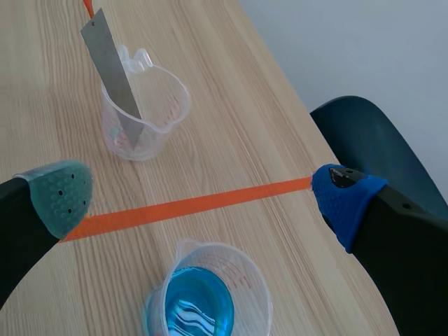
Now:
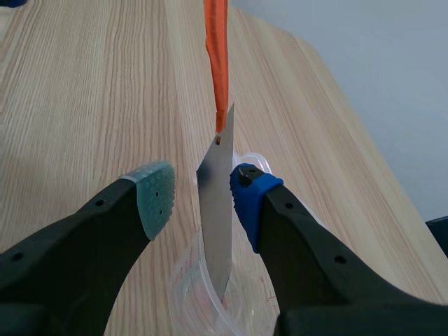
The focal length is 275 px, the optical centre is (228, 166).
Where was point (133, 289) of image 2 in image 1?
[83, 135]
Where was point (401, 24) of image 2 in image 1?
out of view
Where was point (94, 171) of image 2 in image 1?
[46, 77]
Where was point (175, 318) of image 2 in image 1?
[110, 148]
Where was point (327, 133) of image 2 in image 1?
[228, 49]
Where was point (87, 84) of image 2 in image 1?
[25, 22]
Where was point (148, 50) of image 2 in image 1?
out of view
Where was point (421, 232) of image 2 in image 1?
[300, 113]
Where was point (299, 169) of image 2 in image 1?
[199, 74]
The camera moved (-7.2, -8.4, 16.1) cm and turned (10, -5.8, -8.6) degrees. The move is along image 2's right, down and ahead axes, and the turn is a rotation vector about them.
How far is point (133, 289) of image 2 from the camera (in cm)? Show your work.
Same point in image 1: (83, 135)
Lens distortion: small
Without the rotation = (83, 135) rotated by (-10, 5.8, 8.6) degrees = (120, 165)
Disparity in y = 165 - 289 = -124 px
Pixels from centre = 165 - 166 = -1 px
Depth = (focal length * move down - pixels from centre * move ahead) / disparity = (275 * (-8.4) - (-1) * 16.1) / (-124) = (-2310 - (-16.1)) / (-124) = -2293.9 / (-124) = 18.5 cm
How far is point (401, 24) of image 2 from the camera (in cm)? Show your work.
Same point in image 1: out of view, so can't triangulate
Estimated depth ~ 71.5 cm
